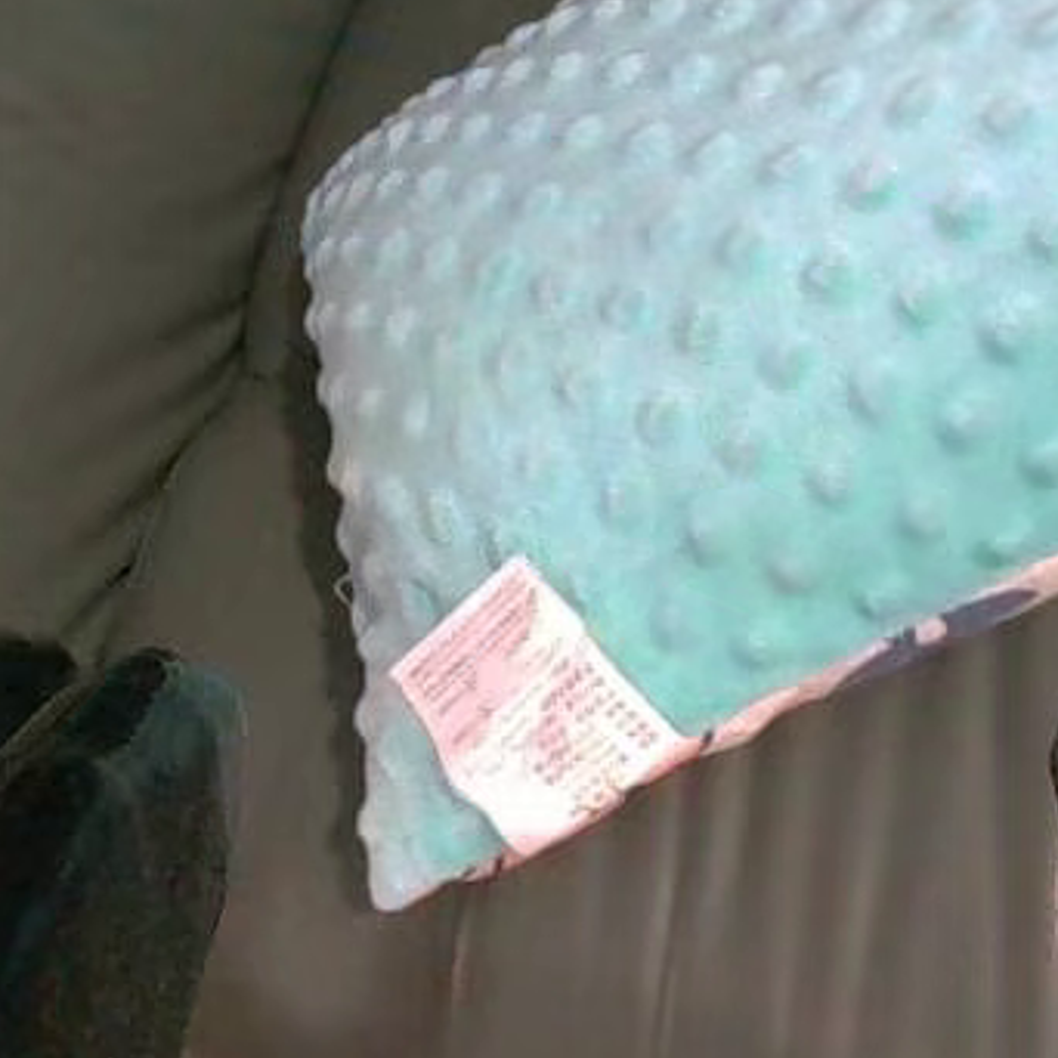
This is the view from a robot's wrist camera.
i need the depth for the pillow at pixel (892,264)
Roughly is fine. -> Approximately 0.24 m.
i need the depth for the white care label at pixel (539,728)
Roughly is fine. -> Approximately 0.28 m.
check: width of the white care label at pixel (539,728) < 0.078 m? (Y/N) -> Y.
